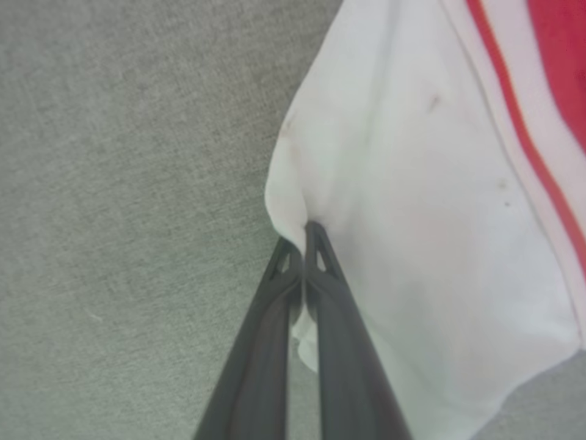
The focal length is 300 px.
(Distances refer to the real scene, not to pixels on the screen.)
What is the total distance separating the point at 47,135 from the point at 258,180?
0.081 m

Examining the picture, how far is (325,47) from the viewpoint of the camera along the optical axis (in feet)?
0.303

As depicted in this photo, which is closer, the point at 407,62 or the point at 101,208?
the point at 407,62

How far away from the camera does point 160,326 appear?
0.132 m

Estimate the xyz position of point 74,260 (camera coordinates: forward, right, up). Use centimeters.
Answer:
(12.5, -8.8, -1.6)

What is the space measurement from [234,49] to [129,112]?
45mm

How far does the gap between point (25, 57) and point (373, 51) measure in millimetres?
126

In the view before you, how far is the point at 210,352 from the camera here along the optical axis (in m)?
0.132

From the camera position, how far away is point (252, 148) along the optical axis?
0.352 ft

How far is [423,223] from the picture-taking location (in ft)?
0.321

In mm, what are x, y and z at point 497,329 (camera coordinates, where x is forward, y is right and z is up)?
(106, 77, -42)

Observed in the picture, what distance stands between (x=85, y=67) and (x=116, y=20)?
0.067 feet

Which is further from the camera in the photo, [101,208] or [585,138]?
[101,208]

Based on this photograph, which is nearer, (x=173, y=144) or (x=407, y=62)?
(x=407, y=62)

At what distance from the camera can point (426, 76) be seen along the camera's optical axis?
87 millimetres

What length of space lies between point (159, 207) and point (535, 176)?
0.137 meters

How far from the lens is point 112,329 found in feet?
0.443

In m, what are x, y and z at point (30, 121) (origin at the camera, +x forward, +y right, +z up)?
(0.111, -0.096, 0.036)

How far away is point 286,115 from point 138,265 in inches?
3.36

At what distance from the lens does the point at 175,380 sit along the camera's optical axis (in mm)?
138

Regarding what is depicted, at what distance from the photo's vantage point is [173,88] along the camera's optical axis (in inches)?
4.21
